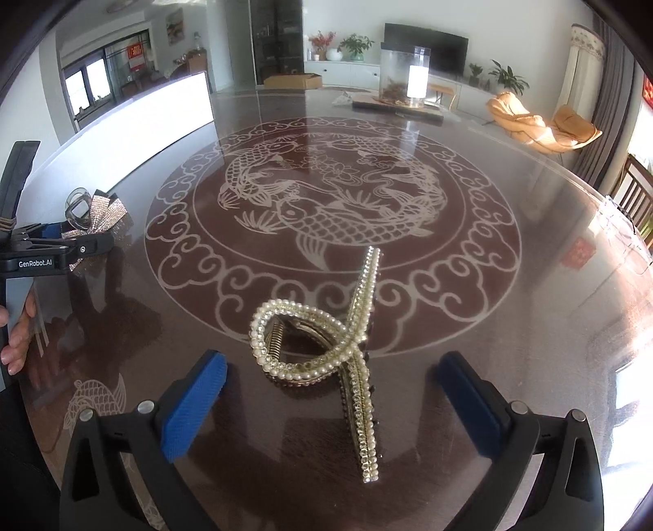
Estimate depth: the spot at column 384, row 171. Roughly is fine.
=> 21 centimeters
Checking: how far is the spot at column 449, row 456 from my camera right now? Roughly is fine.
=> 8 centimeters
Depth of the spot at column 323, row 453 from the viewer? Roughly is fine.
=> 9 centimeters
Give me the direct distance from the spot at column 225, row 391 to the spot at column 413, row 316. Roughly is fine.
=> 10 centimeters
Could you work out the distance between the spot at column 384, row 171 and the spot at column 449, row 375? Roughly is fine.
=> 19 centimeters
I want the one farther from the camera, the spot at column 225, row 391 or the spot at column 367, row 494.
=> the spot at column 225, row 391
